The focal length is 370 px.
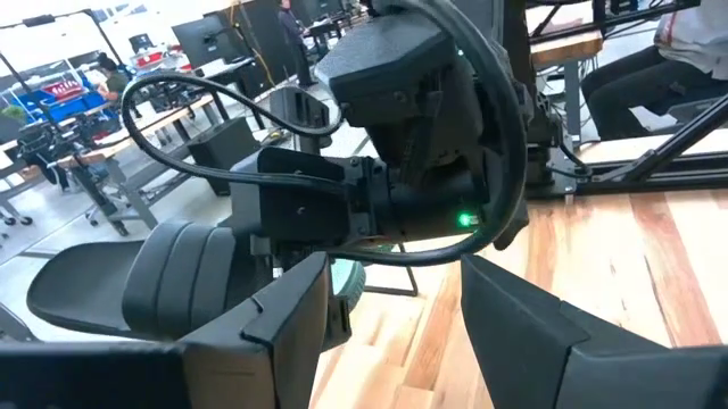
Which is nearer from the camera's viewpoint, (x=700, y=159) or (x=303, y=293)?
(x=303, y=293)

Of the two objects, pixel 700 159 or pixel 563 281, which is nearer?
pixel 563 281

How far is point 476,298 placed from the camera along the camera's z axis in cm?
9.2

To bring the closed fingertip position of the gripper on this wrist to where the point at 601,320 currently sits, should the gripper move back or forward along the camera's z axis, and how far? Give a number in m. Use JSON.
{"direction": "back", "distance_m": 0.044}

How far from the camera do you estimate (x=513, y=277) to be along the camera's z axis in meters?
0.088

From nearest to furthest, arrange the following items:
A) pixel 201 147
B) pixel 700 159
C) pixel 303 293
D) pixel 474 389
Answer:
pixel 303 293 → pixel 474 389 → pixel 700 159 → pixel 201 147

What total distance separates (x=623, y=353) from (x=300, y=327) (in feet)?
0.186

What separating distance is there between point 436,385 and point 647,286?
28.1 centimetres

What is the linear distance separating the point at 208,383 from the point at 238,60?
4.997 metres

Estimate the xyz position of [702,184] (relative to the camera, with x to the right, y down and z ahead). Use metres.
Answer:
(0.499, -0.034, 0.541)

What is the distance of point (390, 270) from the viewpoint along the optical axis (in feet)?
2.019

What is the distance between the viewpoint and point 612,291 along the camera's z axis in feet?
1.474

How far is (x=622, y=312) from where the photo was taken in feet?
1.381

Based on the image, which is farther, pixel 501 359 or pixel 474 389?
pixel 474 389

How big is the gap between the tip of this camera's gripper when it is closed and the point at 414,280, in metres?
0.444

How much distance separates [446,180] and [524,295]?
0.124 m

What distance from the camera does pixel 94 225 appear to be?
3.940 meters

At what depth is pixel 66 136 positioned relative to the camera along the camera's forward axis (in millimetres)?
3509

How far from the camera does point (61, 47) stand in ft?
11.924

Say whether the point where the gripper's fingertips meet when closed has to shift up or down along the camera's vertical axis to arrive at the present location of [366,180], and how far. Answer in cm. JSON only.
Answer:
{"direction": "up", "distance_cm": 3.5}

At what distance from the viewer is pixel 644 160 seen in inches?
22.06

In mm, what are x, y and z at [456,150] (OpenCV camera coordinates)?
(43, -27, 175)

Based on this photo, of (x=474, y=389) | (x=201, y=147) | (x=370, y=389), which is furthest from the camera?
(x=201, y=147)

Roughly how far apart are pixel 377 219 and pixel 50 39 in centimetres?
484.4

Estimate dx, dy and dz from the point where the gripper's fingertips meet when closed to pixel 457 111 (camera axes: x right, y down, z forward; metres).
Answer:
(0.030, -0.061, 0.052)

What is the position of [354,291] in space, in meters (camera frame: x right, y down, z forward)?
(-0.011, 0.076, 0.336)

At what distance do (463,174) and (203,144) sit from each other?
3.627 m
